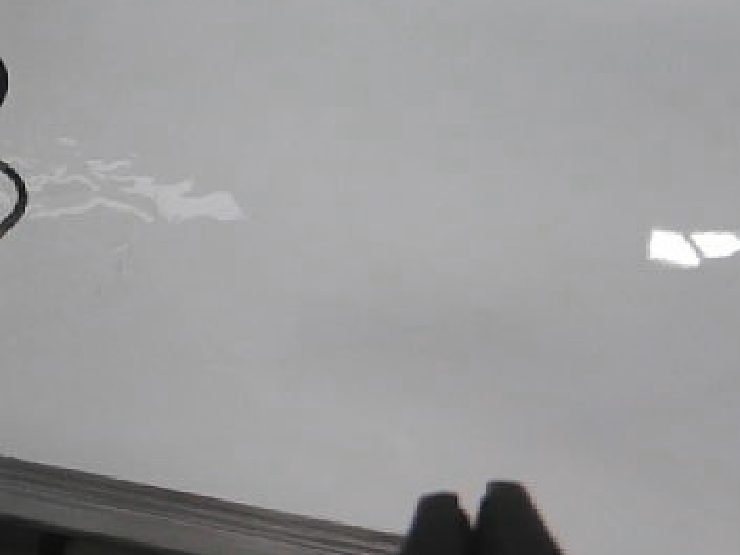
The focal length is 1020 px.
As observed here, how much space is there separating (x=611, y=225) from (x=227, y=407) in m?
0.13

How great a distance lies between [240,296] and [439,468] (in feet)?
0.25

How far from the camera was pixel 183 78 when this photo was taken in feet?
1.01

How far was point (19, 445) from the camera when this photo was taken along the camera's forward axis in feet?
1.14

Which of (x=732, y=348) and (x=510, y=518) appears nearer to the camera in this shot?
(x=510, y=518)

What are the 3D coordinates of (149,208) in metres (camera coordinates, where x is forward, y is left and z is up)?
(0.317, 0.065, 0.021)

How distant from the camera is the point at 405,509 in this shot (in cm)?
29.7

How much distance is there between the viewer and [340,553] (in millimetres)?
304

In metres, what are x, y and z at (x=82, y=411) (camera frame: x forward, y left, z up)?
(0.335, 0.089, -0.042)

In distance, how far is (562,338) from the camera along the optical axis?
273mm

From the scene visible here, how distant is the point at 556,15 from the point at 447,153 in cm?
4.6

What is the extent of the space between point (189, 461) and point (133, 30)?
13.0cm

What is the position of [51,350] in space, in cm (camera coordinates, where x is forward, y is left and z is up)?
(33.7, 9.9, -2.3)

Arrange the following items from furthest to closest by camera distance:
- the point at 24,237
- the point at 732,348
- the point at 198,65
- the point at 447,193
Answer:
the point at 24,237, the point at 198,65, the point at 447,193, the point at 732,348

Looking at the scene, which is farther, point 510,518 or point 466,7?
point 466,7

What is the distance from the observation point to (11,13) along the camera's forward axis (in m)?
0.33

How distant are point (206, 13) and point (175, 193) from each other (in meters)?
0.05

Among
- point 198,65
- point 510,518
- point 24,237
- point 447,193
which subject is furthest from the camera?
point 24,237

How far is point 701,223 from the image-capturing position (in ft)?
0.84

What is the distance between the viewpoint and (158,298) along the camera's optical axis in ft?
1.05

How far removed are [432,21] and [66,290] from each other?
143 millimetres

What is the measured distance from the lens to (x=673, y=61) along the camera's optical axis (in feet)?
0.83

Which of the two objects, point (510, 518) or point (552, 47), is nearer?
point (510, 518)
